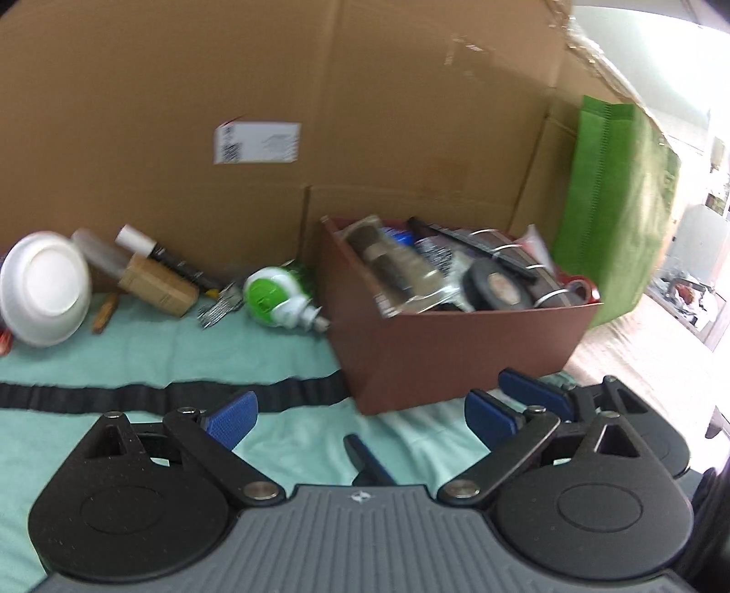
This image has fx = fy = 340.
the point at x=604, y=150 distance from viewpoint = 365 mm.
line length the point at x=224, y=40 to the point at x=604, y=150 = 511 mm.
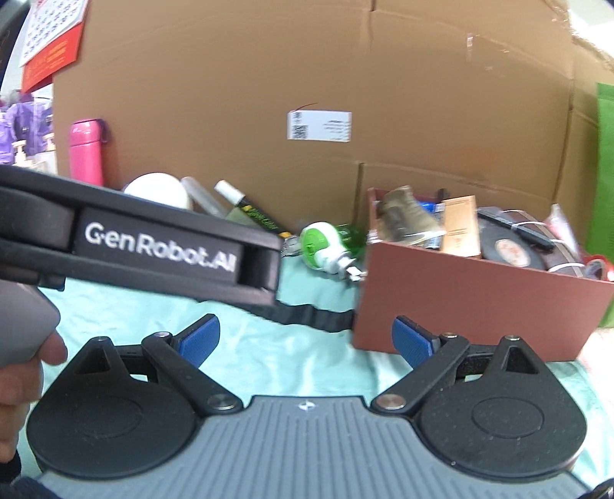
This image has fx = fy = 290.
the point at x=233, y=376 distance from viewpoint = 208 mm.
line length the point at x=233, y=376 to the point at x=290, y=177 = 282 mm.
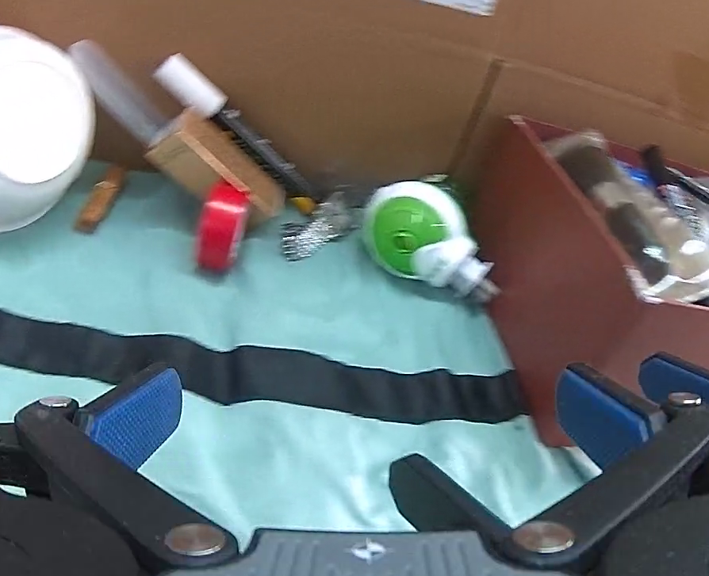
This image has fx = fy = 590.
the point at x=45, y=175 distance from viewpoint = 269 mm.
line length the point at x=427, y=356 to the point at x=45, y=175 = 228 mm.
